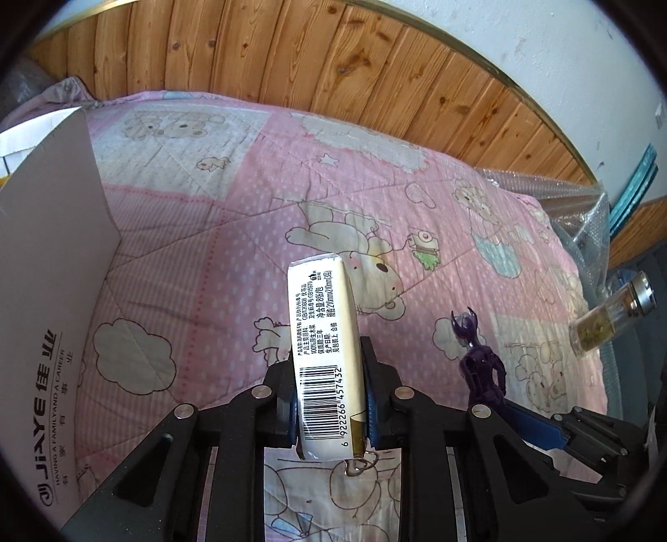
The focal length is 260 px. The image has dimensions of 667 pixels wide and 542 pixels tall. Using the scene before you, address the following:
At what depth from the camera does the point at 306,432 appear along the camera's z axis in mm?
76

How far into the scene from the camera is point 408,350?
18.8cm

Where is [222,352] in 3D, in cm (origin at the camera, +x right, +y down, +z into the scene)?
(-6.8, 4.8, 14.8)

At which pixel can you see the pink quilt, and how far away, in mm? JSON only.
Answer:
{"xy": [208, 259], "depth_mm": 179}

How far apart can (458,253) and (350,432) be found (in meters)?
0.26

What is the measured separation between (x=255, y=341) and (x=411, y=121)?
17.62 inches

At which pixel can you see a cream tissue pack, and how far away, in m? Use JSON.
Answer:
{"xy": [322, 334], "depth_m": 0.087}

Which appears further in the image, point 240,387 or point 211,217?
point 211,217

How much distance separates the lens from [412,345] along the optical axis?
19.2 cm

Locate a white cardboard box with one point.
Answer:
(49, 259)

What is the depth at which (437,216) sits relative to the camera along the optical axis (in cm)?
30.4

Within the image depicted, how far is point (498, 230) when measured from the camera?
1.169ft

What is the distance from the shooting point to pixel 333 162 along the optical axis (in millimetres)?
297

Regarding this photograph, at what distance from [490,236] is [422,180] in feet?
0.44

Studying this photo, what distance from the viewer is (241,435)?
5.9cm

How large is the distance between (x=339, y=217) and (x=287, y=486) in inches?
8.90

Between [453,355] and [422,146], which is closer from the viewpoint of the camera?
[453,355]

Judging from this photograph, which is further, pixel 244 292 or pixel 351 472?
pixel 244 292

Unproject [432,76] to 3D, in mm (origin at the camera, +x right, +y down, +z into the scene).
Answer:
(174, -339, 312)

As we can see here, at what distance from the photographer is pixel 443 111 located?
368 millimetres

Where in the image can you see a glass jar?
[613, 321]
